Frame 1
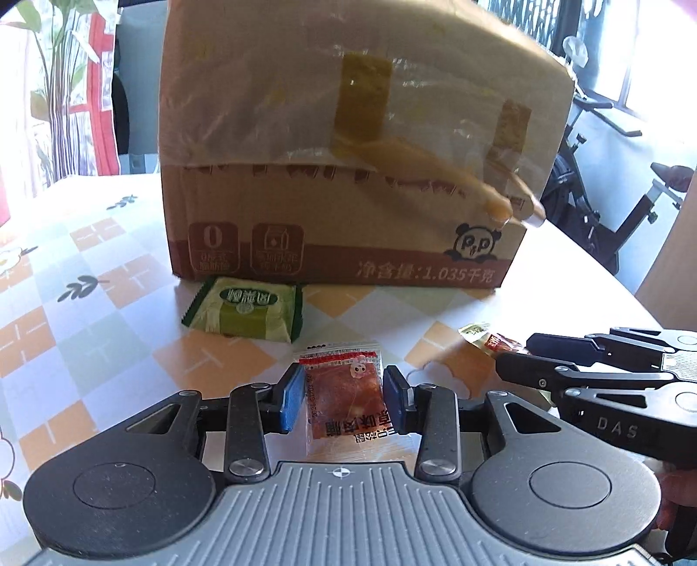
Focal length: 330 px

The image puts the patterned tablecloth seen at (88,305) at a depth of 18.8 cm.
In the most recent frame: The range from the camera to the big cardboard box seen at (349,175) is 19.4 cm.
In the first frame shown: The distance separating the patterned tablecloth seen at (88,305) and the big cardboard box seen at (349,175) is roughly 21.0 cm.
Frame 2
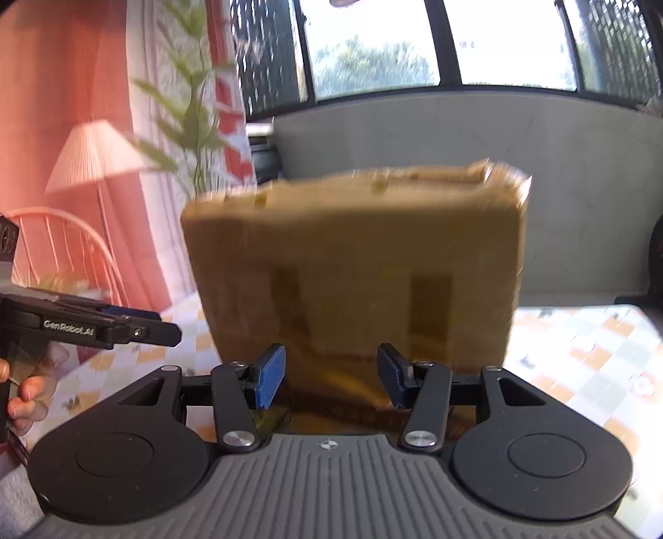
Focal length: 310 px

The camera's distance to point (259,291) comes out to 25.4 cm.
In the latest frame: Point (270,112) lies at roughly 156.0 cm from the camera.
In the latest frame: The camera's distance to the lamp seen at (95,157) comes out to 44.2 cm.
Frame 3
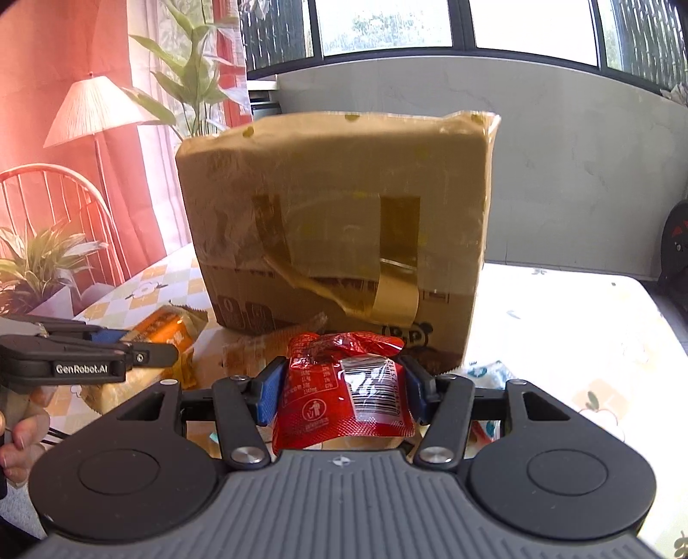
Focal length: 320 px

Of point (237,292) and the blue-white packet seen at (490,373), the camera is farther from point (237,292).
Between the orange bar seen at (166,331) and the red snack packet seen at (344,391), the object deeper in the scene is the orange bar.
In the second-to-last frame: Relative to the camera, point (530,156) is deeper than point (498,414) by 105.2 cm.
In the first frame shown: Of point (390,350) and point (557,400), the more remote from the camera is point (390,350).
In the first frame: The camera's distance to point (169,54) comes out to 12.6 cm.
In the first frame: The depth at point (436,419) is 8.1 cm.
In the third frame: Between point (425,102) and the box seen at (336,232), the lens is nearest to the box seen at (336,232).
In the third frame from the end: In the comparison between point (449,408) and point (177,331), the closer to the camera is point (449,408).
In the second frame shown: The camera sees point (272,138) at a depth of 147.6 cm.
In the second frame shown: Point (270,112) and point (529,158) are 137.3 cm apart.
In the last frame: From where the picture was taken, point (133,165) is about 53.8 cm away.
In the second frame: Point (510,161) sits 116.1 cm from the camera.
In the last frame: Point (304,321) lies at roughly 30.5 cm from the camera.
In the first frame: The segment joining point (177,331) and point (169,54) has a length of 17.1 cm.
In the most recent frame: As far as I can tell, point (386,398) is 10.9 cm from the camera.
